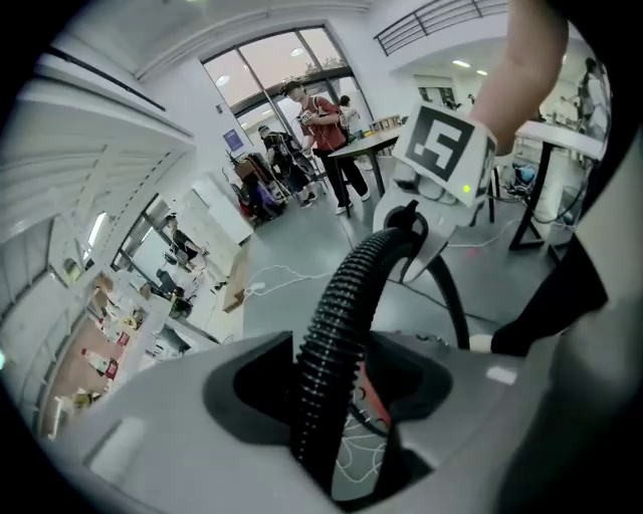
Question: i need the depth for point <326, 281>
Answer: 121.6 centimeters

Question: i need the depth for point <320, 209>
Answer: 238.8 centimeters

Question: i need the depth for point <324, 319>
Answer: 9.7 centimeters

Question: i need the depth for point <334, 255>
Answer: 141.4 centimeters

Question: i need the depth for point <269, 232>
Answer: 269.9 centimeters

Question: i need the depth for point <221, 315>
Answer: 203.0 centimeters

